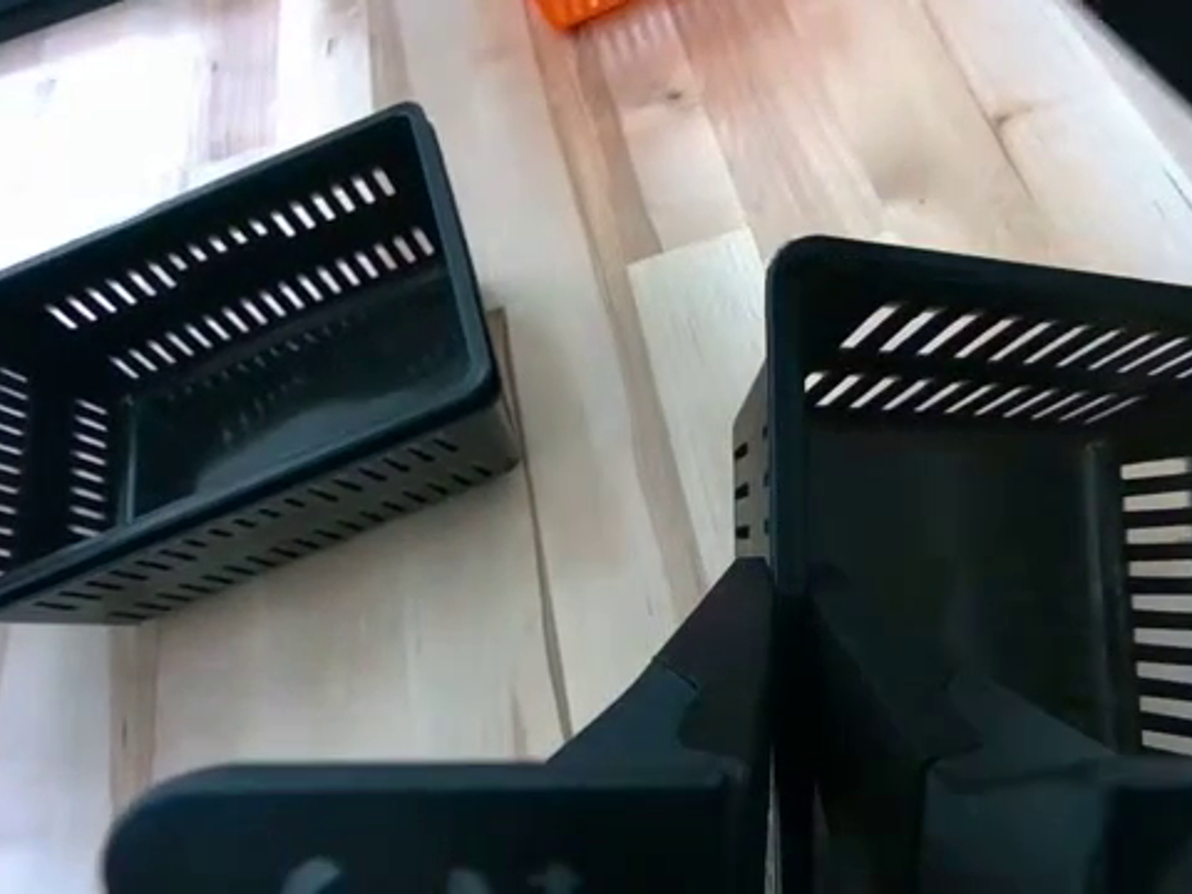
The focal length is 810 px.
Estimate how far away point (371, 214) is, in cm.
26.0
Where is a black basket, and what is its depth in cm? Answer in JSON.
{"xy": [212, 396], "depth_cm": 28.1}
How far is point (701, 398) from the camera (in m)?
0.255
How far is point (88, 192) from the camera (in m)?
0.356
